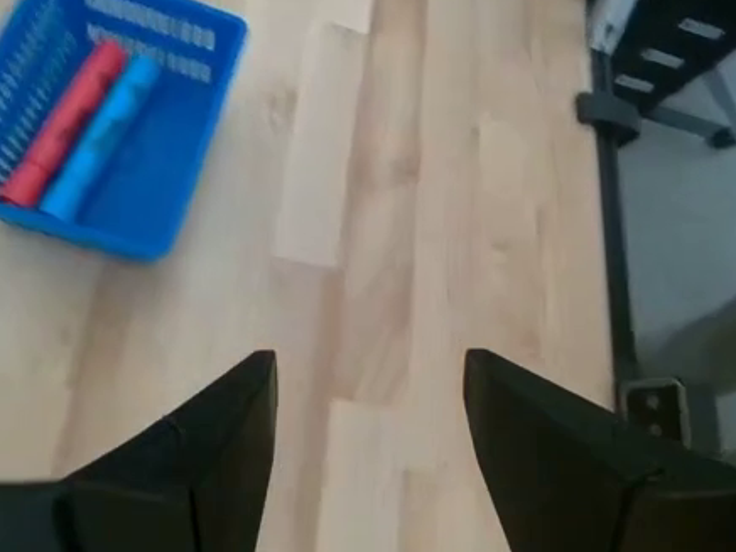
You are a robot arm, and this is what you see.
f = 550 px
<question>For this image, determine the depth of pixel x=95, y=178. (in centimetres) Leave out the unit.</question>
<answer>29.7</answer>
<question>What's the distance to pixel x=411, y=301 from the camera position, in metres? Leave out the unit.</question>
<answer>0.354</answer>
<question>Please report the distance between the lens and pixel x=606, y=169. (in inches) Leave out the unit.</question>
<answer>17.8</answer>
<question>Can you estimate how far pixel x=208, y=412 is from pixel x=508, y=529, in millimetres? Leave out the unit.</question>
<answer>52</answer>
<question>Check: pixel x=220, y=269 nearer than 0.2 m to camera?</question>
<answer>No</answer>
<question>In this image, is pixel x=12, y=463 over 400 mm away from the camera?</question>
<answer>No</answer>
